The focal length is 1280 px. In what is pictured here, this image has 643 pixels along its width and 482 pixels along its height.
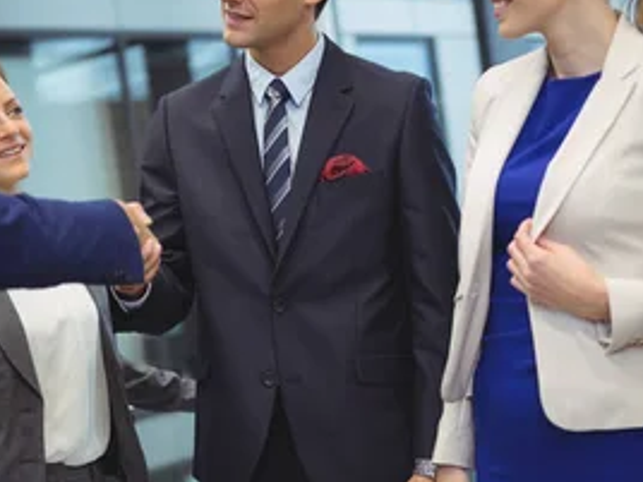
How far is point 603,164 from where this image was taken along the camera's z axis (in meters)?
1.65

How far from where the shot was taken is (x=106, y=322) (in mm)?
2247

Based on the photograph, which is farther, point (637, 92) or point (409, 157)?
point (409, 157)

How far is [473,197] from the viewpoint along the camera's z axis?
177cm

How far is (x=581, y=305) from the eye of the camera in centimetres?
160

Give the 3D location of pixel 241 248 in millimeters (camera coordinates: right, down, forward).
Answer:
(-123, 11, 1963)

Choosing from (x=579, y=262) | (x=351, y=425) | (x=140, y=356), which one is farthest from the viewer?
(x=140, y=356)

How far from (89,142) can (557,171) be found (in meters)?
9.71

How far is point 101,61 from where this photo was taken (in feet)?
35.8

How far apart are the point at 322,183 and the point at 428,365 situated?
319mm

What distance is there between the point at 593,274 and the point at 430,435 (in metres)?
0.41

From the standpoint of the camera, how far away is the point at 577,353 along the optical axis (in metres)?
1.67

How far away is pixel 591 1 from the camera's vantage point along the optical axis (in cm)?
174

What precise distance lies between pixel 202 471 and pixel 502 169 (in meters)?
0.68

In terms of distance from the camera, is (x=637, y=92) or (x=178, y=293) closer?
(x=637, y=92)

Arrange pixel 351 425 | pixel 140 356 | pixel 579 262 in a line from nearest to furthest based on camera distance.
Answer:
pixel 579 262 < pixel 351 425 < pixel 140 356

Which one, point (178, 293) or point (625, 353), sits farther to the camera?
point (178, 293)

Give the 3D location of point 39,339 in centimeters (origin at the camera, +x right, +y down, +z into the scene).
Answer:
(-49, 17, 220)

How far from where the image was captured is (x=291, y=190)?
1.97m

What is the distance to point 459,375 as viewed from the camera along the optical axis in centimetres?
179

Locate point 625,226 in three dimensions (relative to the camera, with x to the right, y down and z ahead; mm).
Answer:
(392, -18, 1659)

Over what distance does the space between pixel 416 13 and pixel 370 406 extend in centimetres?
853

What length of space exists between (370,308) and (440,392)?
0.16 metres
